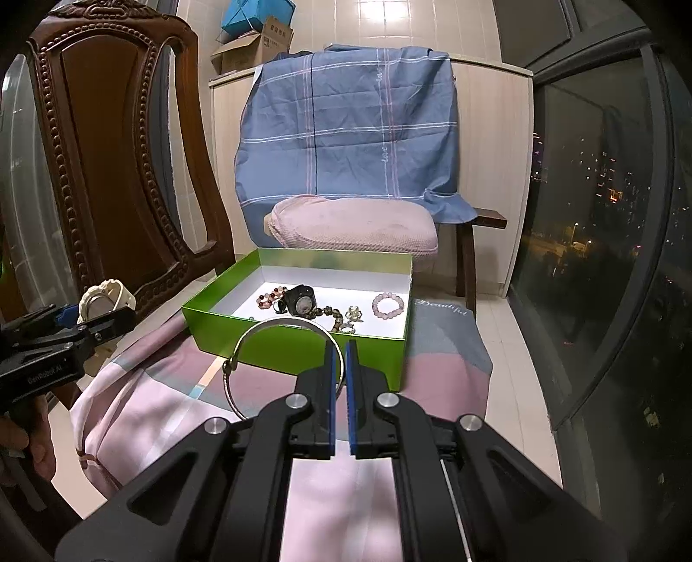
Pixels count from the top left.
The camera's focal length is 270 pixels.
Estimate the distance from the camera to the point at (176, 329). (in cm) Roughly 32.1 centimeters from the viewpoint.
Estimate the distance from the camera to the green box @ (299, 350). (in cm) Roughly 26.2 centimeters from the viewpoint.
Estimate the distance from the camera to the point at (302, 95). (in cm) Roughly 92.1 centimeters from the viewpoint.
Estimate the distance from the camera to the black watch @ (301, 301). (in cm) Roughly 38.3 centimeters from the viewpoint.
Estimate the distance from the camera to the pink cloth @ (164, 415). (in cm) Roughly 22.0 centimeters from the viewpoint.
